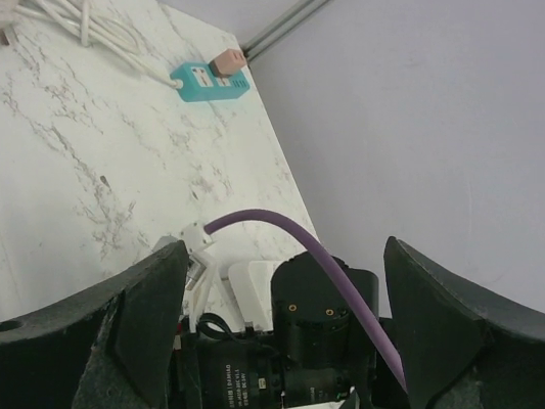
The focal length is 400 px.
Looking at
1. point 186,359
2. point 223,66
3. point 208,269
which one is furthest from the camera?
point 223,66

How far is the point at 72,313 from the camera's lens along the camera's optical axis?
0.085 m

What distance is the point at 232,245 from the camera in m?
0.558

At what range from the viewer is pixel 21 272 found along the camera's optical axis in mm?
341

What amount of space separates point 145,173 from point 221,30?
431mm

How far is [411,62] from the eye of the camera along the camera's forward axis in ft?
2.312

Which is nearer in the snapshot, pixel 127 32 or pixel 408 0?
pixel 127 32

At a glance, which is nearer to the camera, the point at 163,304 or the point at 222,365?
the point at 163,304

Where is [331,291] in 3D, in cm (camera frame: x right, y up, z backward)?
(3.6, -5.3, -24.2)

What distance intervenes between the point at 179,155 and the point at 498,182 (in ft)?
1.674

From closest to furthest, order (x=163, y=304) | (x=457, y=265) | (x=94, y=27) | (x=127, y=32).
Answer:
(x=163, y=304) < (x=94, y=27) < (x=127, y=32) < (x=457, y=265)

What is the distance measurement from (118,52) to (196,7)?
252mm

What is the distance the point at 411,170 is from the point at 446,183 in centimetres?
6.5

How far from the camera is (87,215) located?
0.408 m

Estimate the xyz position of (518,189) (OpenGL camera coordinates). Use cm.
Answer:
(40.0, 2.4, -63.0)

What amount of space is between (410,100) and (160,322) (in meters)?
0.693

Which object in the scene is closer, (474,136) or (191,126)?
(191,126)

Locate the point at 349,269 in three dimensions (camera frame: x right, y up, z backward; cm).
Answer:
(4.9, -4.1, -25.2)

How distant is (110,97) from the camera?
1.623 ft

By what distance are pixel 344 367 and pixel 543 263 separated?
52.4 centimetres

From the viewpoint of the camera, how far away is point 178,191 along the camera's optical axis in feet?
1.705

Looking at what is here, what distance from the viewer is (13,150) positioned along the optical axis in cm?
37.6

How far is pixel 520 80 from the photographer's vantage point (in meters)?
0.615
